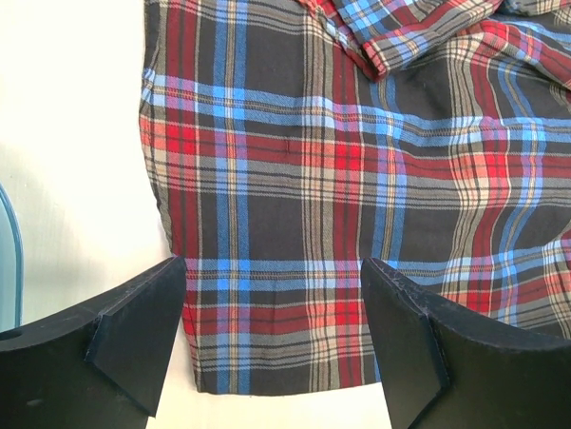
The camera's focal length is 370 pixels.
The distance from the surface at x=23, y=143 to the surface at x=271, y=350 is 19.8 centimeters.
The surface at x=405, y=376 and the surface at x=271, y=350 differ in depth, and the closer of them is the surface at x=405, y=376.
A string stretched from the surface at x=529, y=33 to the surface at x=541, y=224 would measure 15.0 centimeters.
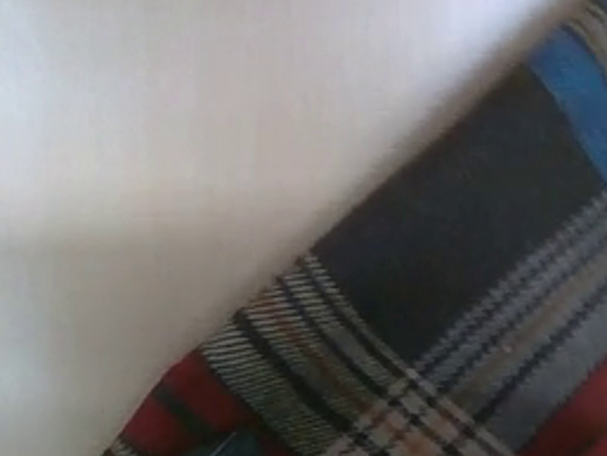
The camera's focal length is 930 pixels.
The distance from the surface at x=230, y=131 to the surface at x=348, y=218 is 2.1 centimeters.
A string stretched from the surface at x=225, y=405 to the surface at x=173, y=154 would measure 3.7 centimeters.
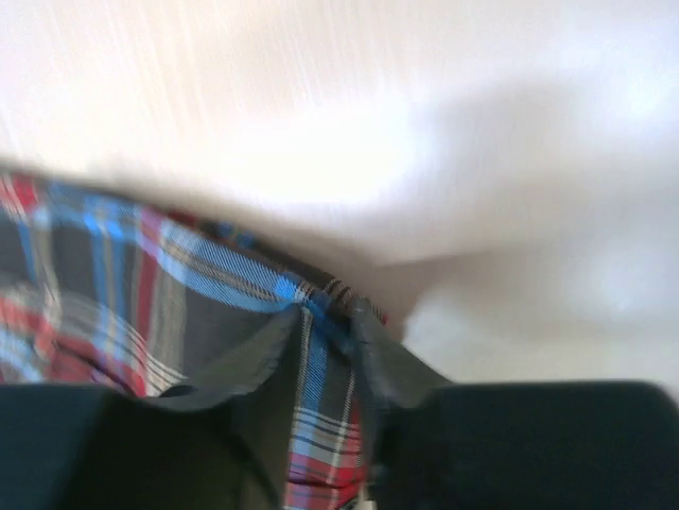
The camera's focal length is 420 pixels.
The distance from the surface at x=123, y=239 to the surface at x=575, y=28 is 18.6 centimeters.
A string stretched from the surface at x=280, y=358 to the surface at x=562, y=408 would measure 7.7 centimeters.
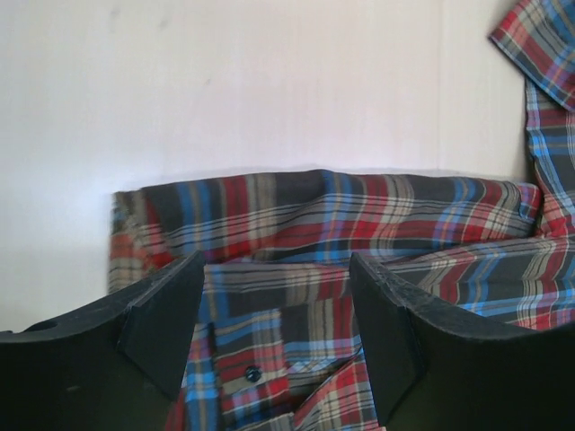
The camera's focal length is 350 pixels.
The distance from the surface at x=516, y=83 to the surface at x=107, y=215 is 40.6 centimeters.
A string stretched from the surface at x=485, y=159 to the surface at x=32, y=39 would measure 39.2 centimeters.
